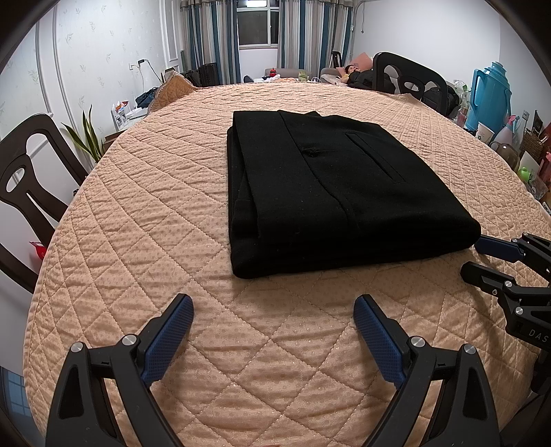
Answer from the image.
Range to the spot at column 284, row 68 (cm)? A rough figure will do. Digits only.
311
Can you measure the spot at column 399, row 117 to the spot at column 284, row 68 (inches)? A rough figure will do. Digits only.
158
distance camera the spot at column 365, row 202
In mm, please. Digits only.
128
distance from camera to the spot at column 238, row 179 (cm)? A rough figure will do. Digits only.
16
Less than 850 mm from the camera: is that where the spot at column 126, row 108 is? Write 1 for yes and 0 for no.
0
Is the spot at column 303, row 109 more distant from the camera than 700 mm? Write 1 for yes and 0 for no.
0
